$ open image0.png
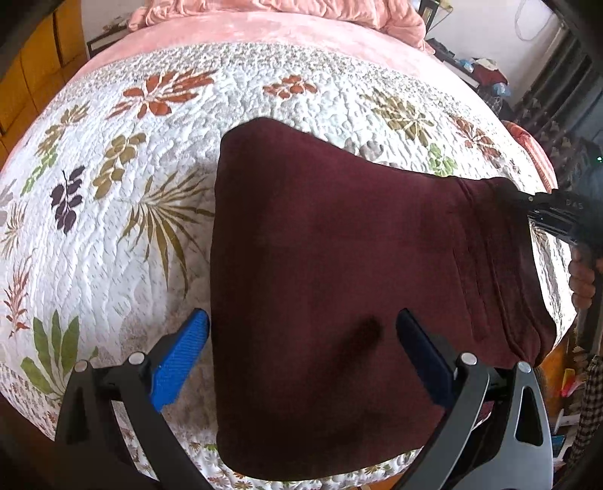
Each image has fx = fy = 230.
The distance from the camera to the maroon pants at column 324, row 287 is 114 millimeters.
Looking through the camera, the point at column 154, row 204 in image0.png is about 169 millimeters away.
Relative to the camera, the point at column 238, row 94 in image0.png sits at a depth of 249 millimeters.
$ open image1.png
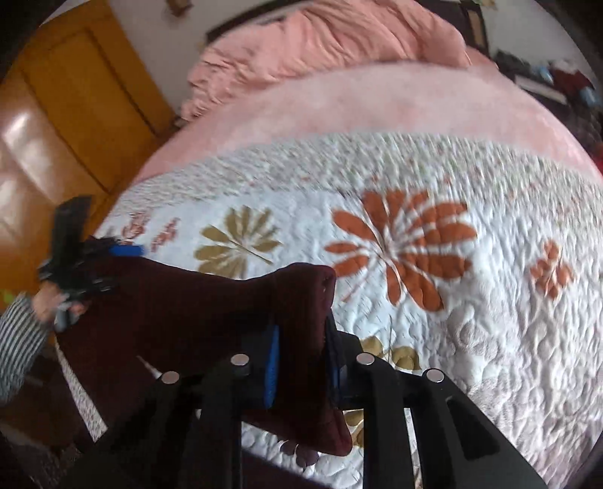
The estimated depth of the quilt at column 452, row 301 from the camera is 168 millimeters.
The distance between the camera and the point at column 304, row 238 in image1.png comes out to 270 millimeters.
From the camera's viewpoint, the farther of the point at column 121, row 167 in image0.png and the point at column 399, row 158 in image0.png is the point at column 399, row 158 in image0.png.
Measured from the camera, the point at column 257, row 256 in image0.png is 114 millimeters away.
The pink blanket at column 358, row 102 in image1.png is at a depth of 468 millimeters.
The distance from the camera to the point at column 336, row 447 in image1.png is 110 millimeters.
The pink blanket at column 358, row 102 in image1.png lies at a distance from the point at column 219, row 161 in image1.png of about 371 millimeters.
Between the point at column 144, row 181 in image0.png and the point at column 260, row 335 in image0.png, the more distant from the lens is the point at column 144, row 181 in image0.png.
